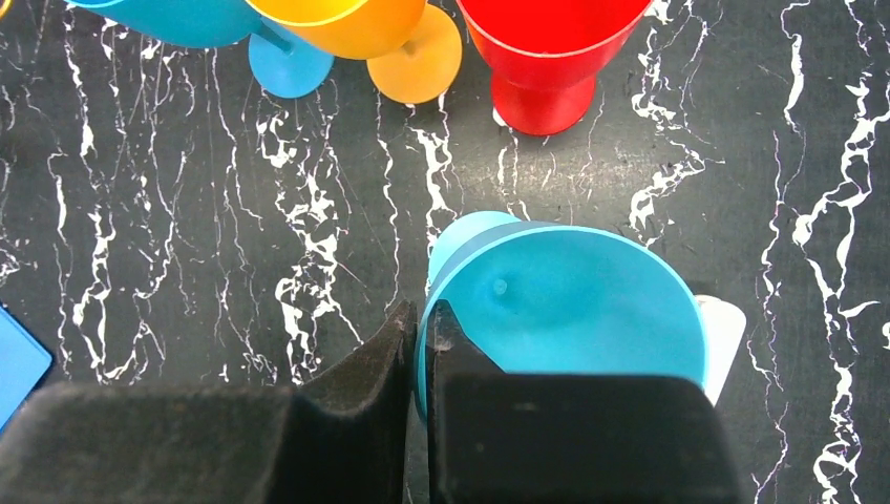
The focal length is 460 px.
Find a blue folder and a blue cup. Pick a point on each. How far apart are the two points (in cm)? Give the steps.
Blue folder: pixel (26, 361), depth ≈ 43.6 cm
Blue cup: pixel (573, 305), depth ≈ 16.9 cm
Difference across the image ≈ 46.1 cm
Depth difference = 43.6 − 16.9 = 26.7 cm
Straight-line distance = √(difference across the image² + depth difference²) = √(46.1² + 26.7²) = 53.3 cm
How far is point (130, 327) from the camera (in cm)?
41.7
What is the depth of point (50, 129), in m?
0.414
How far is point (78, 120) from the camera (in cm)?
40.8
